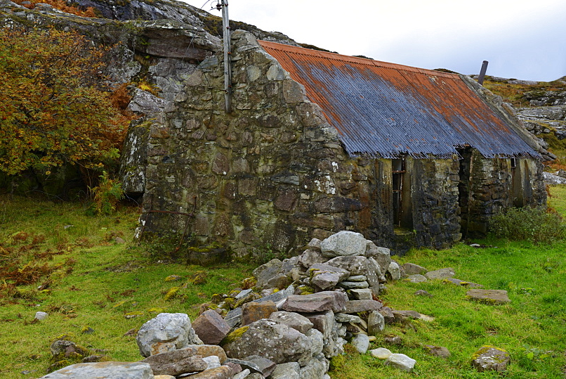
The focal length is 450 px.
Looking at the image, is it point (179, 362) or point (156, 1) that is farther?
point (156, 1)

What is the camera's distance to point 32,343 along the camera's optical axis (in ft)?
20.5

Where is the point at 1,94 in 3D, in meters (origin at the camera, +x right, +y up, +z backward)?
(-8.78, 2.95, -13.40)

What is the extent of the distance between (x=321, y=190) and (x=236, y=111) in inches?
114

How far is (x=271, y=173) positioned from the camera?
9.63 meters

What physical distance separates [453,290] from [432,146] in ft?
14.1

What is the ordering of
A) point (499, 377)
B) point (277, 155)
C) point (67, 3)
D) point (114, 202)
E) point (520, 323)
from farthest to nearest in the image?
point (67, 3) → point (114, 202) → point (277, 155) → point (520, 323) → point (499, 377)

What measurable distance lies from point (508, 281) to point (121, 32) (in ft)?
68.5

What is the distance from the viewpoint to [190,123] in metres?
10.7

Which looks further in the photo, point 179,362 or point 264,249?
point 264,249

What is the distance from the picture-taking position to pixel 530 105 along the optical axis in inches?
1795

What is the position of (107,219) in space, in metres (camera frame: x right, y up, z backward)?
(-5.77, -0.97, -14.30)

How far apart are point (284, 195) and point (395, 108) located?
14.8 feet

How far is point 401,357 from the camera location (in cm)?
556

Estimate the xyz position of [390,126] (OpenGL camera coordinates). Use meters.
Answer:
(2.57, 1.51, -10.93)

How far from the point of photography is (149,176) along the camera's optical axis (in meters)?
11.2

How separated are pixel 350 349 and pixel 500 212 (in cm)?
975

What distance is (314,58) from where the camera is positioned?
11.9 meters

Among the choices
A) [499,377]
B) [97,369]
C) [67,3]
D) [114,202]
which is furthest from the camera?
[67,3]

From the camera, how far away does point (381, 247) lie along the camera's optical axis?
874cm

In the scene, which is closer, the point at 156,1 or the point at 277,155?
the point at 277,155

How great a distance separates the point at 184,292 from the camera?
8509 mm

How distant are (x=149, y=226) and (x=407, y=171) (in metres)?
6.52
